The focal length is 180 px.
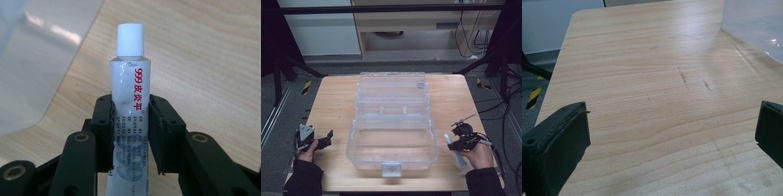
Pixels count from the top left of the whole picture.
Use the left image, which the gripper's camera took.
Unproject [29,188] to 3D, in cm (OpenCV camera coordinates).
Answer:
(-3.0, 2.7, 5.0)

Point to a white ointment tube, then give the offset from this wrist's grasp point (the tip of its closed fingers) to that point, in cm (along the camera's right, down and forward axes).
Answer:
(130, 106), offset (0.0, -0.2, -2.0)

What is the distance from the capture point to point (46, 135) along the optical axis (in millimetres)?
170

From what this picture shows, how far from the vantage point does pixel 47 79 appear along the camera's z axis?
16.9cm

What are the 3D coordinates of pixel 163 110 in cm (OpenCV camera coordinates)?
(1.6, 0.6, 8.8)

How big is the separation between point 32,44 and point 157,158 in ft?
0.532

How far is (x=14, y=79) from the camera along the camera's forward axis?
170mm

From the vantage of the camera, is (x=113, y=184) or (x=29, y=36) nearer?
(x=113, y=184)

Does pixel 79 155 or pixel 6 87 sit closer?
pixel 79 155

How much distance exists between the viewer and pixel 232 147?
165 mm

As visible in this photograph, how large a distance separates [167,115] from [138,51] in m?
0.036

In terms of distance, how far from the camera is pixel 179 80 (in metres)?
0.168

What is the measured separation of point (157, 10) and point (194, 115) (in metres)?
0.104

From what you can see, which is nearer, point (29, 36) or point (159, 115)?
point (159, 115)

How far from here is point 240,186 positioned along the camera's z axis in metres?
0.050

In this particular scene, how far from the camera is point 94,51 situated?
0.170m

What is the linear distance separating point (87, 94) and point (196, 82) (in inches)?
4.01

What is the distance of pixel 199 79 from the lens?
16.7 centimetres
